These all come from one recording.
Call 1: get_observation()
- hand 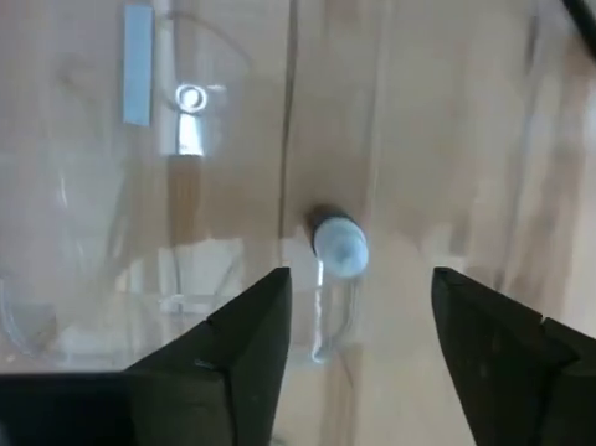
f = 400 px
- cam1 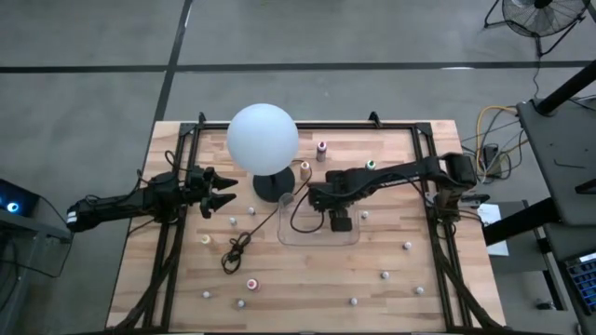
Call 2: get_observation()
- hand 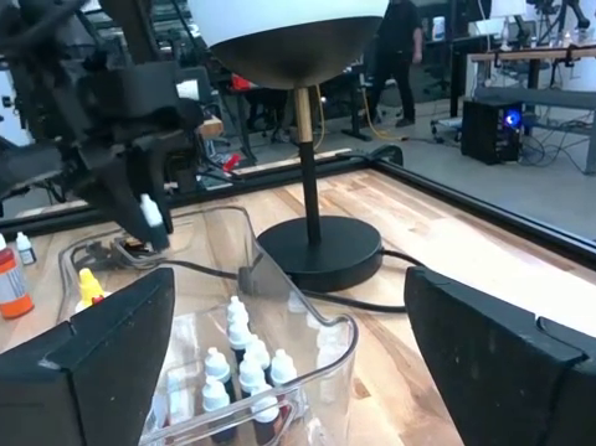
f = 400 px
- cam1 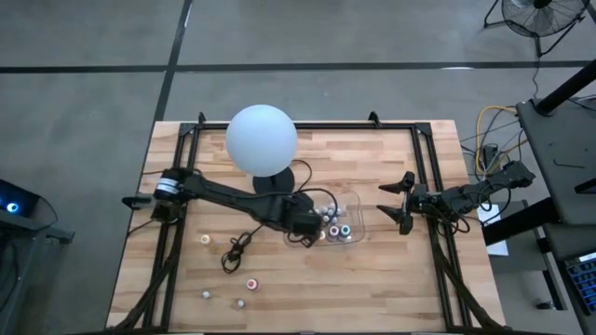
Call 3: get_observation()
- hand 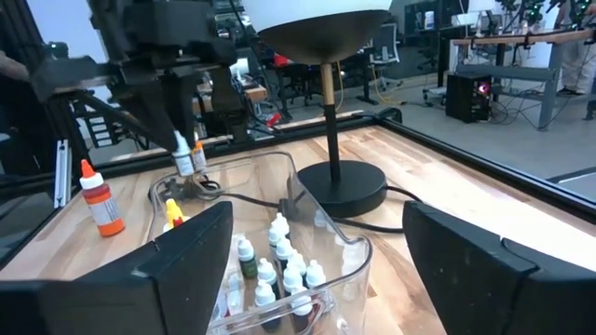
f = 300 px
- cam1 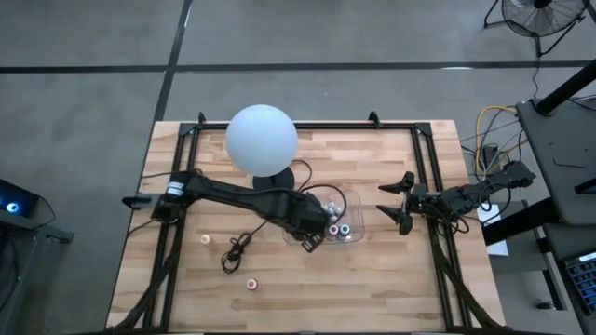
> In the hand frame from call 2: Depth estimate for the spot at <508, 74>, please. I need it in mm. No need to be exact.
The camera is separated from the spot at <508, 74> by 3769mm.
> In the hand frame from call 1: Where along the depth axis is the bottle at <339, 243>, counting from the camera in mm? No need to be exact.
The depth of the bottle at <339, 243> is 149mm.
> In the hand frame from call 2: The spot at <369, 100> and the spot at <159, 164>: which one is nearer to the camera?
The spot at <369, 100> and the spot at <159, 164> differ in depth, and the closer of them is the spot at <159, 164>.
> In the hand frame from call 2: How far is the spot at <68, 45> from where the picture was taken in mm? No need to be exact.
From the lens, the spot at <68, 45> is about 276mm away.
